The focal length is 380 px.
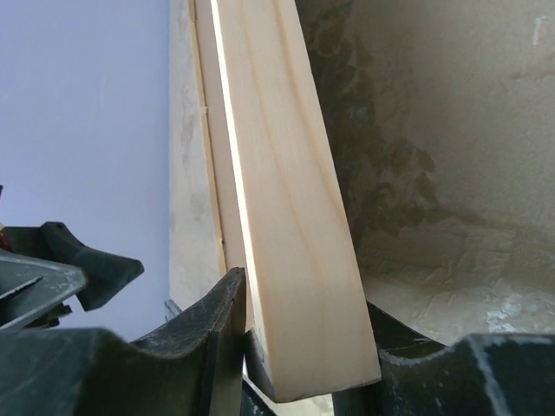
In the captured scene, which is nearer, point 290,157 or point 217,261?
point 290,157

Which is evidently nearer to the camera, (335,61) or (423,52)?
(423,52)

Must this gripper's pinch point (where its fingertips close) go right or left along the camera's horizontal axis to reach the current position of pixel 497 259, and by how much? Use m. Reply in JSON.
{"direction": "right", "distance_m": 0.084}

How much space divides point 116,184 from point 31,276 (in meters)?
0.446

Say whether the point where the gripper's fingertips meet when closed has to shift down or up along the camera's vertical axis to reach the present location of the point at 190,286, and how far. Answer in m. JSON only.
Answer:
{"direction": "down", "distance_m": 0.094}

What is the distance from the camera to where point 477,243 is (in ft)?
0.508

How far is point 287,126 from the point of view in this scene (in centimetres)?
10.1

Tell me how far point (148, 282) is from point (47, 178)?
258 mm

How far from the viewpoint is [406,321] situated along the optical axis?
0.191 m

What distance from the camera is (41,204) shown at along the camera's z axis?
66.0 cm

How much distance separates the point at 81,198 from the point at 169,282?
0.738 feet

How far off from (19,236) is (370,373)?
1.255 feet

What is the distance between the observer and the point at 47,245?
0.377 m

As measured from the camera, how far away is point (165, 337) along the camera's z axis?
0.080 metres

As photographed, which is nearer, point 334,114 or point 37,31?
point 334,114

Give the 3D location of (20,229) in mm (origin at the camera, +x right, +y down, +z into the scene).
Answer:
(-245, 20, 367)

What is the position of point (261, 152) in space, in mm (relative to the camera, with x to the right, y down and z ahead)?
(-4, -14, 96)

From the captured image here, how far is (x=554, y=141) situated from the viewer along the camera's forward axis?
0.420 ft

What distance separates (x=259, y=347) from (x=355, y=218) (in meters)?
0.159

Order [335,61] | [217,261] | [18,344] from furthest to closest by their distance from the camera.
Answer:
[217,261]
[335,61]
[18,344]

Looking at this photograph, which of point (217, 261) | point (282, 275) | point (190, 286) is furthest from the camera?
point (190, 286)

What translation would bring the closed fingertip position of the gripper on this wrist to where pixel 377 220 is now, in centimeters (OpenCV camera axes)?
(5.2, -2.1, 6.3)

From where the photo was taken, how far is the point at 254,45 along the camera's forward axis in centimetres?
11.0

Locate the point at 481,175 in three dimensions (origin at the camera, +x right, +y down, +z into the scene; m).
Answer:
(0.085, -0.014, 0.153)

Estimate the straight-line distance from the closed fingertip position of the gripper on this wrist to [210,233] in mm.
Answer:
355

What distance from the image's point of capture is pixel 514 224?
14.1cm

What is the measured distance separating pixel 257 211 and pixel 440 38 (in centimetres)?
13.9
